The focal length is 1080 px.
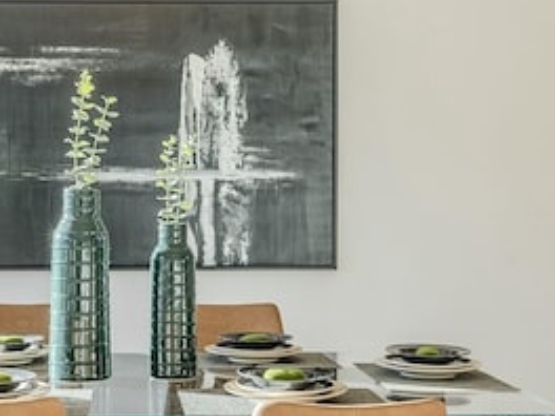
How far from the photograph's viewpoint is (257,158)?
4.42m

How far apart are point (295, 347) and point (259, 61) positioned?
1.69m

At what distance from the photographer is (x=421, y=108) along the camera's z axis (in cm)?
456

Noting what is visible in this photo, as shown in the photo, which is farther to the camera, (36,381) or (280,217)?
(280,217)

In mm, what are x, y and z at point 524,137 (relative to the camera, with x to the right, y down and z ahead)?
(1008, -291, 4636)

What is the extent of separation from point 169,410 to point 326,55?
246 cm

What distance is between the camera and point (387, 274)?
4.55 metres

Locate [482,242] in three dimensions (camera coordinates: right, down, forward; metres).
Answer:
(0.84, 0.14, 4.62)

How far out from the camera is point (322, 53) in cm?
446

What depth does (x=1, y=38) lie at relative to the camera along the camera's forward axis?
13.9ft

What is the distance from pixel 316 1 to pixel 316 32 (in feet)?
0.42

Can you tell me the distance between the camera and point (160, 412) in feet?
7.38

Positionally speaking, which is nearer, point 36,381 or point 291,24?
point 36,381

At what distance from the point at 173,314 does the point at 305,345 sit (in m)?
1.84

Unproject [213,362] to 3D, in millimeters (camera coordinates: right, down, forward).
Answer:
(-175, 421, 2953)

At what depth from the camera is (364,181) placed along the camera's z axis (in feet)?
14.9

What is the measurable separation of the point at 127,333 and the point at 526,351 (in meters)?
1.66

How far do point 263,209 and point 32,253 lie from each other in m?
0.96

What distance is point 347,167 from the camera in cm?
451

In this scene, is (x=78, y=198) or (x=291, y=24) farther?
(x=291, y=24)

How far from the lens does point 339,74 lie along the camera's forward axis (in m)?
4.51
